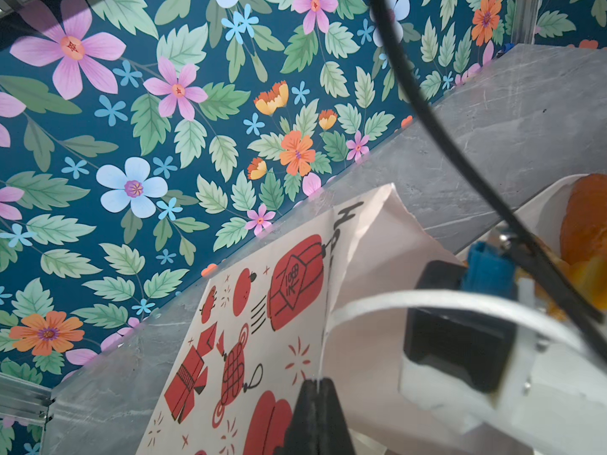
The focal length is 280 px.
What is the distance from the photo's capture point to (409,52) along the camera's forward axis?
0.544 metres

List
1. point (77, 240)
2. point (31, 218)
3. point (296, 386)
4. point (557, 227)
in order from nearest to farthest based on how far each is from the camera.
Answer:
point (296, 386) < point (557, 227) < point (31, 218) < point (77, 240)

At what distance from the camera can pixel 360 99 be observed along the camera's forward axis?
542 millimetres

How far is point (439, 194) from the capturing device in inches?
17.13

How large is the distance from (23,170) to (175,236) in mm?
196

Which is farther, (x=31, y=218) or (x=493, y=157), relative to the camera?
(x=493, y=157)

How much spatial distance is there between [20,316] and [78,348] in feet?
0.330

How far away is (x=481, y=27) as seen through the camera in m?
0.592

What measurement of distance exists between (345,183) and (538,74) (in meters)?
0.421

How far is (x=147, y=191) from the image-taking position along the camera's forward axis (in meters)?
0.448

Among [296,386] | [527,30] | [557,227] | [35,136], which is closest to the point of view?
[296,386]

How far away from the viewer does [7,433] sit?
0.461m

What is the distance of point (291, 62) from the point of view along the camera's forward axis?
1.507ft

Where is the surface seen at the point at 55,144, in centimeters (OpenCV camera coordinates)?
(-30.9, -9.7, 37.7)

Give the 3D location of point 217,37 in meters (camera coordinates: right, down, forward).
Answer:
(-0.116, -0.243, 0.404)

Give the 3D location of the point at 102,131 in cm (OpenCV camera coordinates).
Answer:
(-26.3, -11.7, 39.3)

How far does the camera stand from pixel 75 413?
0.441 m

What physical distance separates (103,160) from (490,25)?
773 mm

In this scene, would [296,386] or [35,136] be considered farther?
[35,136]

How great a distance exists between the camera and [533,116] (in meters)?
0.459

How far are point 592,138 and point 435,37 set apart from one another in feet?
1.066

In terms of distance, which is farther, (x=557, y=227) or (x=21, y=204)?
(x=21, y=204)

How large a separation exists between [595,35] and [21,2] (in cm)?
90.5
